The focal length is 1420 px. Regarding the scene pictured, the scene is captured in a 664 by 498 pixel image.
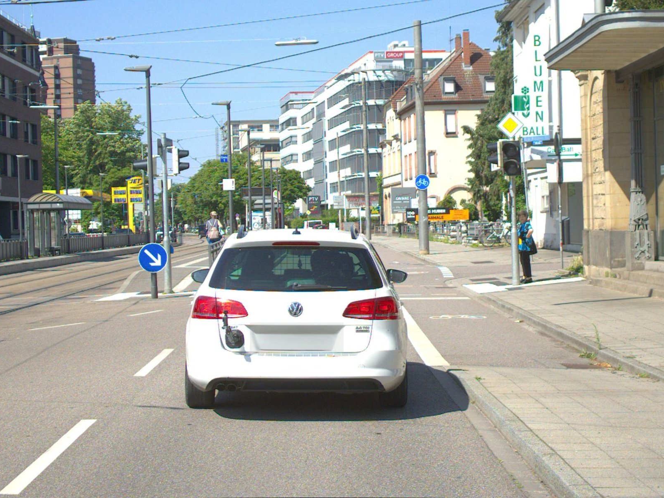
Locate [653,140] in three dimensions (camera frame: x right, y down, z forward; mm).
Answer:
(6325, -2130, 28077)

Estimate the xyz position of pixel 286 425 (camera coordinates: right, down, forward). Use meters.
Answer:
(-0.34, 1.31, 10.59)

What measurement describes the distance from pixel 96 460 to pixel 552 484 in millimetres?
2852

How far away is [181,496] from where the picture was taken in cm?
795

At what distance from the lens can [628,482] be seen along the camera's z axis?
785cm

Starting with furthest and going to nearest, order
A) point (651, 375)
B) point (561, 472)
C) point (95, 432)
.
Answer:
1. point (651, 375)
2. point (95, 432)
3. point (561, 472)

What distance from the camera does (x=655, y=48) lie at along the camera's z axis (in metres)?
24.7

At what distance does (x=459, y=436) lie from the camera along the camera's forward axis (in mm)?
10031

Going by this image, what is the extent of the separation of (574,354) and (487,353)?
3.29ft

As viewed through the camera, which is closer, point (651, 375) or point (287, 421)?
point (287, 421)

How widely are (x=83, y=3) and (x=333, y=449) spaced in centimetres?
2509

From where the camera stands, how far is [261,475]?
8584 millimetres

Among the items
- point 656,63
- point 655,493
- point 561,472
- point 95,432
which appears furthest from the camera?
point 656,63

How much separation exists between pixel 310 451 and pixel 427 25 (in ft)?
157

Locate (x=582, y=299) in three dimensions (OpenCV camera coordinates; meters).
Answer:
(4.26, 0.85, 24.28)

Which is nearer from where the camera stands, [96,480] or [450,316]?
[96,480]

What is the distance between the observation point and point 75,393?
12.5 metres

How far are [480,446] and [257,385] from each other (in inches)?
64.3

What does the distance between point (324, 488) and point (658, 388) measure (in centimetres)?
489

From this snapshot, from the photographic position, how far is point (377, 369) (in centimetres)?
1009

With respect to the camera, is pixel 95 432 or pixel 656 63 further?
pixel 656 63

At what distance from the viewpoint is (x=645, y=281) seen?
82.9ft

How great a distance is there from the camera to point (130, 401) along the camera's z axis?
39.3 ft
